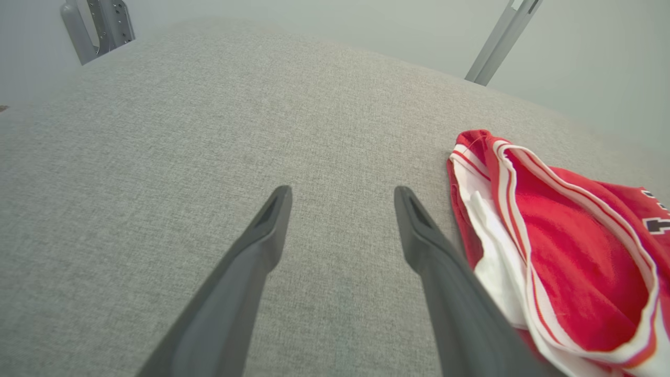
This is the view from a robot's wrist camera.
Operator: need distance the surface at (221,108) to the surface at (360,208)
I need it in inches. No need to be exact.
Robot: 6 inches.
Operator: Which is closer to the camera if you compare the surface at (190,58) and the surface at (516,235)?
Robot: The surface at (516,235).
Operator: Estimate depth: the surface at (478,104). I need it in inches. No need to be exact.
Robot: 13 inches.
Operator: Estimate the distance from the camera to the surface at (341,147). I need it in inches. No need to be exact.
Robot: 8 inches.
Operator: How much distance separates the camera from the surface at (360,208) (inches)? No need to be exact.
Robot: 7 inches.
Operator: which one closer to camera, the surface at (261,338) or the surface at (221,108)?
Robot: The surface at (261,338).
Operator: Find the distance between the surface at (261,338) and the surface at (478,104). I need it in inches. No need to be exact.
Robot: 14 inches.
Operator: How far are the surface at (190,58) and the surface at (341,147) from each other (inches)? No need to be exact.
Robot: 8 inches.
